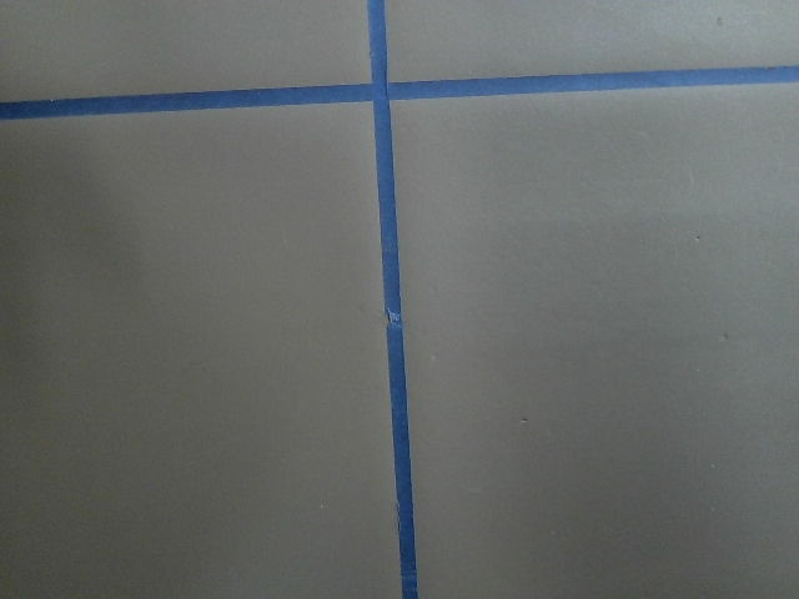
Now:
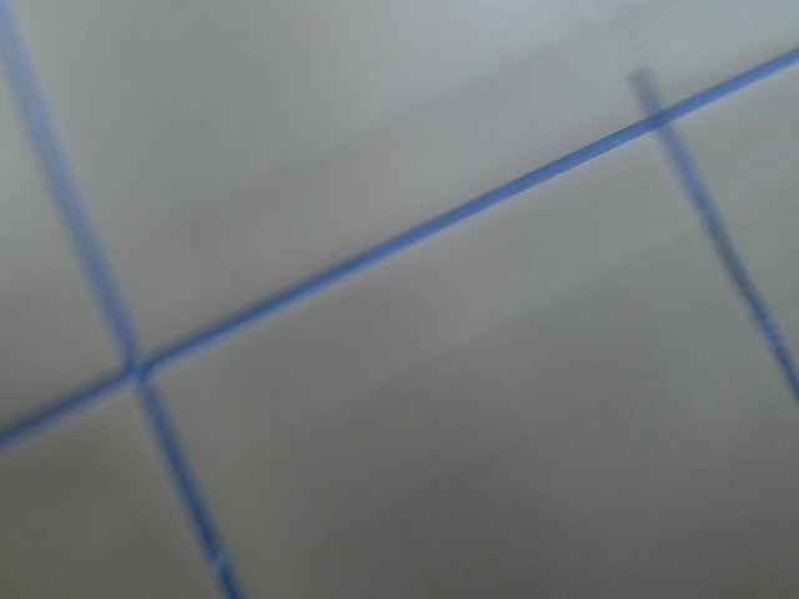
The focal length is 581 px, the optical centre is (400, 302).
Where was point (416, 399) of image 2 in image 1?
[640, 253]
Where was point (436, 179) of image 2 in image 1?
[765, 27]
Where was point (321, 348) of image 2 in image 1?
[569, 160]
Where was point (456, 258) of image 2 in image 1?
[746, 124]
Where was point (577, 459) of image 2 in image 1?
[767, 378]
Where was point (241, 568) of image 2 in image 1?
[403, 345]
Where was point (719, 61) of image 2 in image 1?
out of view
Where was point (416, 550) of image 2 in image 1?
[576, 398]
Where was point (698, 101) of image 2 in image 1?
out of view
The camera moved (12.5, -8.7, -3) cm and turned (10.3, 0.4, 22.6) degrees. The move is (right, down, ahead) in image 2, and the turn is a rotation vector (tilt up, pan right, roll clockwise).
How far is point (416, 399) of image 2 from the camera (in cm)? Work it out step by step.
In image 1: (640, 253)
Lens distortion: small
Without the rotation = (640, 253) rotated by (-10.3, -0.4, -22.6) degrees = (616, 268)
Shift in x = 616 - 416 = 200 px
Pixels from centre = 616 - 400 = 216 px
Depth = (focal length · move right - pixels from centre · move ahead) / shift = (581 · 12.5 - 216 · (-3)) / 200 = (7262.5 - (-648)) / 200 = 7910.5 / 200 = 39.6 cm
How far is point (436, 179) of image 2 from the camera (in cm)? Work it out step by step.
In image 1: (765, 27)
Lens distortion: small
Without the rotation = (765, 27) rotated by (-10.3, -0.4, -22.6) degrees = (627, 39)
Shift in x = 627 - 436 = 191 px
Pixels from centre = 627 - 400 = 227 px
Depth = (focal length · move right - pixels from centre · move ahead) / shift = (581 · 12.5 - 227 · (-3)) / 191 = (7262.5 - (-681)) / 191 = 7943.5 / 191 = 41.6 cm
